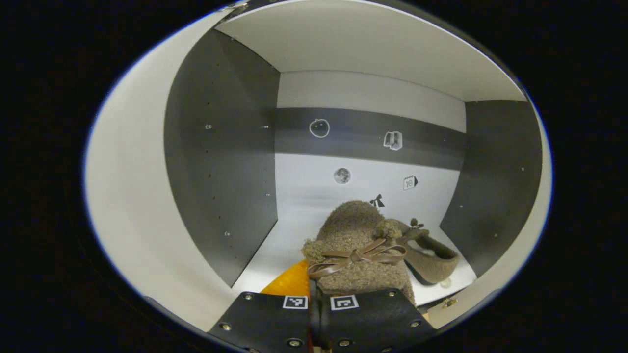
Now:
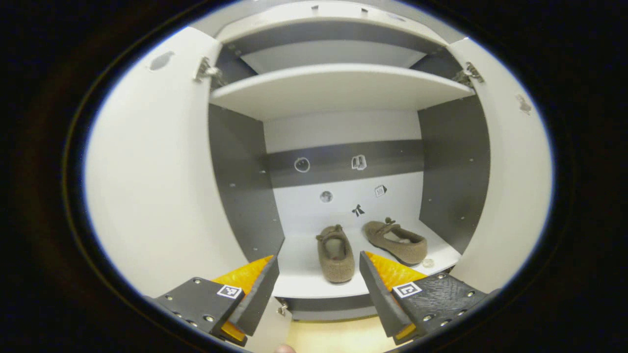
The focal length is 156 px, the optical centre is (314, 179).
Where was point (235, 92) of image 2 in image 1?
[252, 14]
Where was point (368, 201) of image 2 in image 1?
[393, 193]
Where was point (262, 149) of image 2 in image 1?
[272, 103]
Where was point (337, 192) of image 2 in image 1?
[357, 172]
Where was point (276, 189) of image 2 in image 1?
[279, 154]
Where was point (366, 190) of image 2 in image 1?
[393, 178]
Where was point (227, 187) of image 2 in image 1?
[200, 127]
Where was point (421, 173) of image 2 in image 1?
[457, 173]
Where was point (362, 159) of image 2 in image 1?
[399, 137]
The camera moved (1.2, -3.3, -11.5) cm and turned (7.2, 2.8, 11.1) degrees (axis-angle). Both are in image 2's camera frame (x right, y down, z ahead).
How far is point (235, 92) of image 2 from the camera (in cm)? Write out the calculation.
Match in image 1: (252, 14)
Lens distortion: too large to triangulate
Depth ~ 18.3 cm
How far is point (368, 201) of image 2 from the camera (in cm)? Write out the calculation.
Match in image 1: (393, 193)
Lens distortion: too large to triangulate
Depth ~ 46.8 cm
